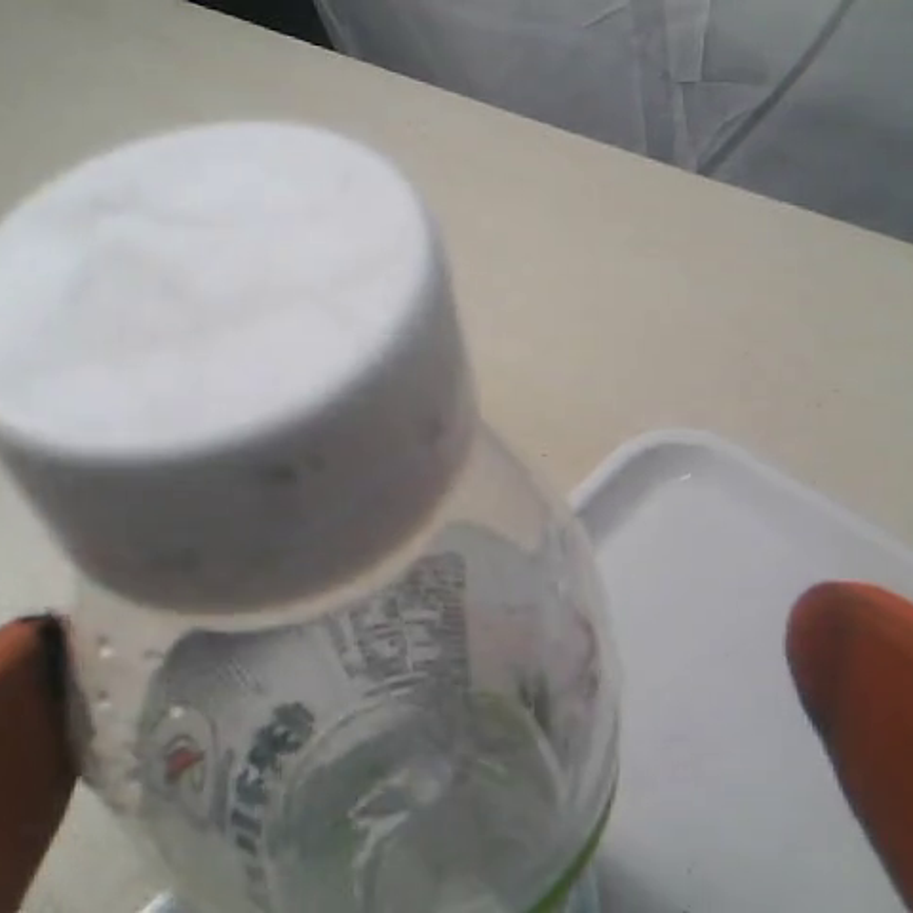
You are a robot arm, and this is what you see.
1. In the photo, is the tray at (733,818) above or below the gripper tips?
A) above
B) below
B
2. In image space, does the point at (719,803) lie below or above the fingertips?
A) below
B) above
A
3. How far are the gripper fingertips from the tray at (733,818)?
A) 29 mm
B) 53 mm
B
